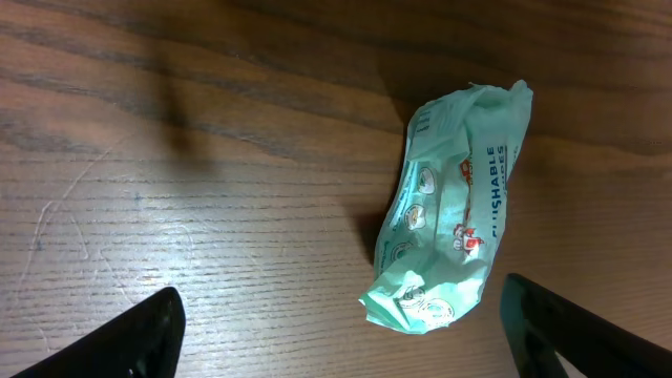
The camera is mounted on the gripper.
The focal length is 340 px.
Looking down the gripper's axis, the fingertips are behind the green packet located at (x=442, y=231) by 5.1cm.
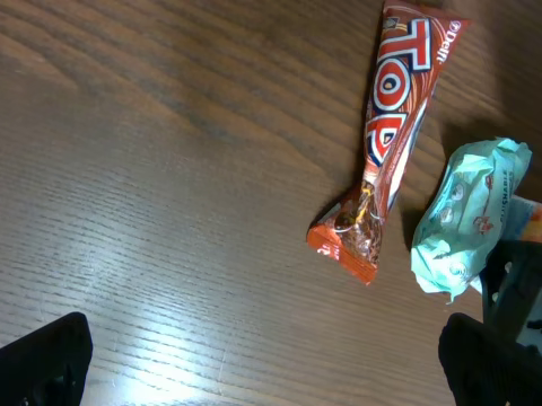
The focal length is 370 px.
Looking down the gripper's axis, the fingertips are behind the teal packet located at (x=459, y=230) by 14.1cm.
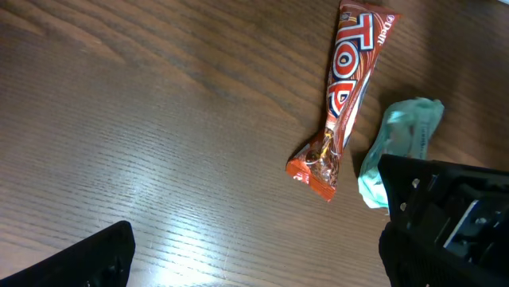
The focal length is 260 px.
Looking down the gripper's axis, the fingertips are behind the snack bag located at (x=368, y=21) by 16.7cm.
